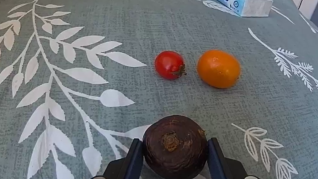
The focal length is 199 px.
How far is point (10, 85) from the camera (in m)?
0.143
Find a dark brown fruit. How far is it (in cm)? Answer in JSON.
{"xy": [175, 148], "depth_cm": 10.6}
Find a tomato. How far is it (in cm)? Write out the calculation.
Pixel: (169, 64)
Endpoints: (154, 65), (184, 65)
Span in the image = 184 - 154 = 30 px
Real span ≈ 2.8 cm
Depth = focal length · real span / span in the image = 199 · 2.8 / 30 = 18.6 cm
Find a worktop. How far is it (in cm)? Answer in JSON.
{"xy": [80, 125], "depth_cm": 13.9}
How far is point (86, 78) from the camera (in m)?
0.171
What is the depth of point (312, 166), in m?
0.149
